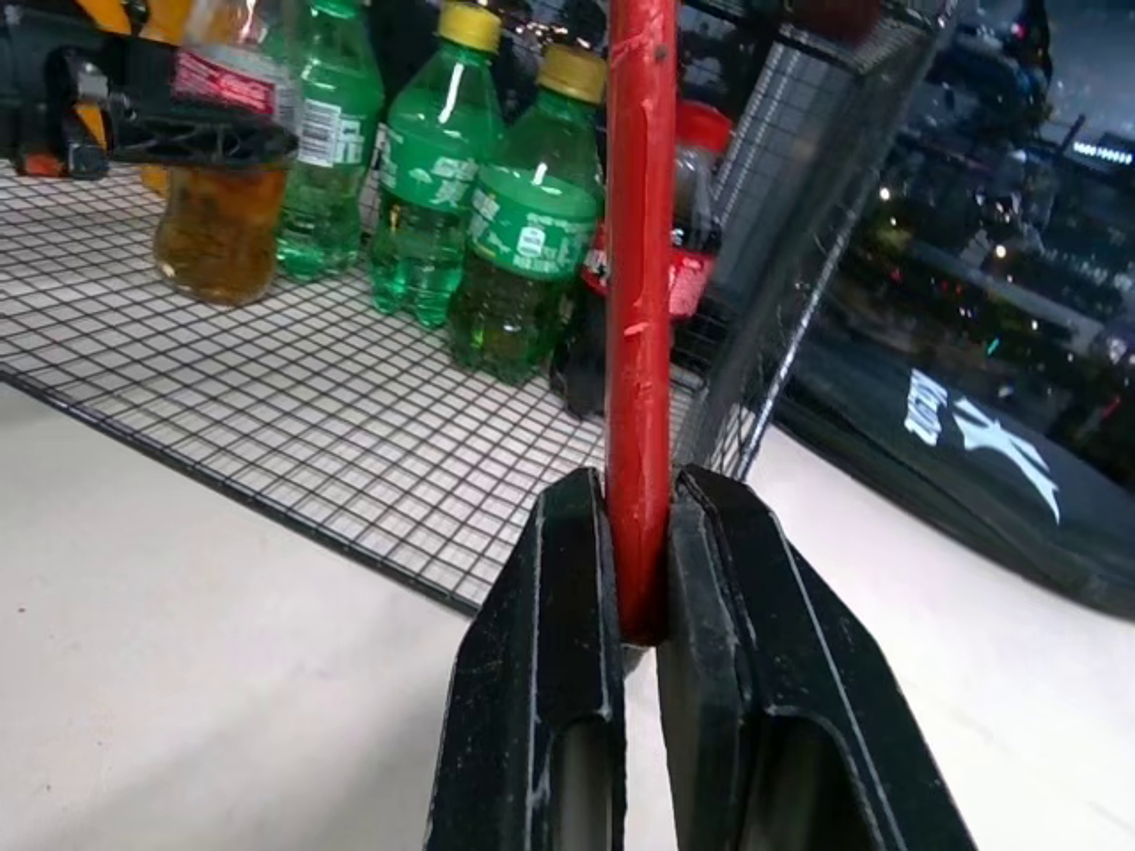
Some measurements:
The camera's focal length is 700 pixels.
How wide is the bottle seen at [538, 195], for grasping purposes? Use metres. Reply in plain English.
The estimated width of the bottle seen at [538, 195] is 0.058 metres.

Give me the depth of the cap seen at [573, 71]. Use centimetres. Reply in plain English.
Seen from the camera, the cap seen at [573, 71] lies at a depth of 29.9 centimetres.

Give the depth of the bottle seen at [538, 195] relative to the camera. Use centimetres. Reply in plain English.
From the lens, the bottle seen at [538, 195] is about 31.5 centimetres away.

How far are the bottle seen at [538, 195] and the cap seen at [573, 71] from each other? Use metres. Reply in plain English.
The estimated distance from the cap seen at [573, 71] to the bottle seen at [538, 195] is 0.054 metres.

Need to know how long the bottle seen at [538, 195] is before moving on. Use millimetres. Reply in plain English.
The actual length of the bottle seen at [538, 195] is close to 155 millimetres.

